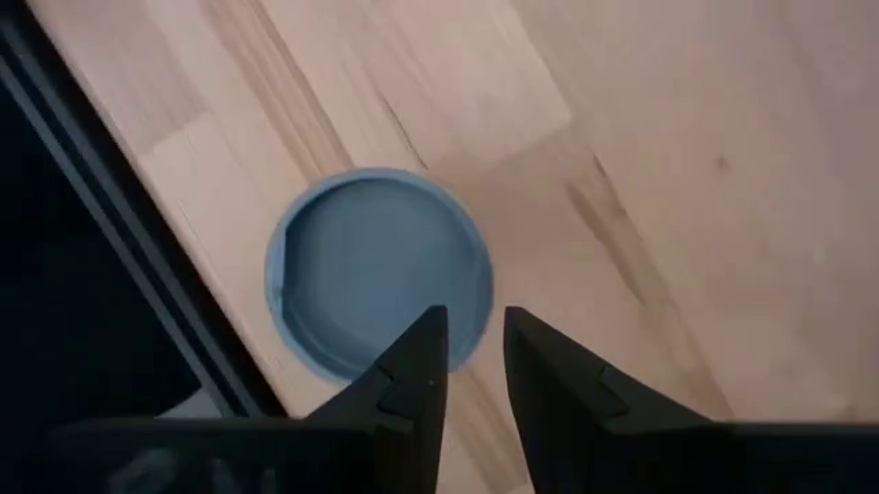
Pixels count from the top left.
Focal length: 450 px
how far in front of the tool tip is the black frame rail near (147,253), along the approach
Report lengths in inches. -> 4.1 inches.
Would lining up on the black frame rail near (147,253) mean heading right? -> No.
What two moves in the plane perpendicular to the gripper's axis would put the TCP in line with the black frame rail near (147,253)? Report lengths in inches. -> Left: 6.0 inches; down: 0.9 inches.
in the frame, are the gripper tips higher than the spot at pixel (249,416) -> Yes.
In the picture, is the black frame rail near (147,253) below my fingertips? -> No.
